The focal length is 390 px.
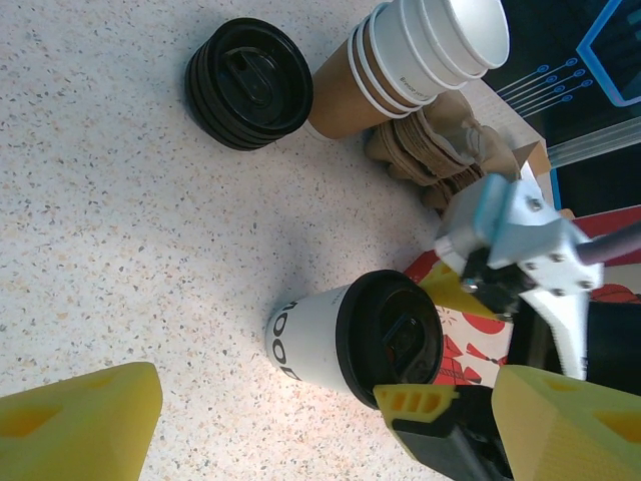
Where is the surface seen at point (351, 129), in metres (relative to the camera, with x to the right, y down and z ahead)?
(0.029, -0.105, 0.374)

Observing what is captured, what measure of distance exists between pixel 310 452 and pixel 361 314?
163 millimetres

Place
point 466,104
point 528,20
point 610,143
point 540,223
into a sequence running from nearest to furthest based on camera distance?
1. point 540,223
2. point 466,104
3. point 528,20
4. point 610,143

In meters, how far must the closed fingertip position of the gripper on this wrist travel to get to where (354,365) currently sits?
0.142

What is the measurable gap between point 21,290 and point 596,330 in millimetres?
295

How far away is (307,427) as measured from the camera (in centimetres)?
32.6

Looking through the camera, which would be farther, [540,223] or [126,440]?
[540,223]

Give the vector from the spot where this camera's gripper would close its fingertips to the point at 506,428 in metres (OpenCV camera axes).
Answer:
(0.041, 0.009, -0.005)

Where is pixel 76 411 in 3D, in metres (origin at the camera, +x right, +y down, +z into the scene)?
(-0.043, 0.030, 0.067)

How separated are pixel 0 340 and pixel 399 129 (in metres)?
0.343

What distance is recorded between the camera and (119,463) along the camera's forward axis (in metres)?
0.077

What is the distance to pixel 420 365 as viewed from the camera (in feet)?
0.808

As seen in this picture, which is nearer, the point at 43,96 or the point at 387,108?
the point at 43,96

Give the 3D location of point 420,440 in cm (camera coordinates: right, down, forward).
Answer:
(4.6, 9.3, 18.0)

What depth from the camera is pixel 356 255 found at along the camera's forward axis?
0.404m

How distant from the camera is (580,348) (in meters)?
0.157

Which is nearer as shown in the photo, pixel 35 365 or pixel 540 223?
pixel 540 223

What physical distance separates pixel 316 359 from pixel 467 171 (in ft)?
0.910

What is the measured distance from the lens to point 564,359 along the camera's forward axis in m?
0.159

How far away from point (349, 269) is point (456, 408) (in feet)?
0.752

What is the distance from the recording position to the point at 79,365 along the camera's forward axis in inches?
9.12

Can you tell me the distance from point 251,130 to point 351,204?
156mm

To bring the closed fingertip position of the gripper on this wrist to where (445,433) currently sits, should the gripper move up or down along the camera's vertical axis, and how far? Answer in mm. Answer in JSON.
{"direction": "down", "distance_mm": 49}

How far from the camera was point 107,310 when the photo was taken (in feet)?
0.810

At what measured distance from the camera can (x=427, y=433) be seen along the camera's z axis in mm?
173

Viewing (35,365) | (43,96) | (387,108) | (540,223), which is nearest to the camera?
(540,223)

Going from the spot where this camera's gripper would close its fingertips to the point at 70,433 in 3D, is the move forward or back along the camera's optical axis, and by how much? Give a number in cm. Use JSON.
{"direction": "back", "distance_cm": 3.0}
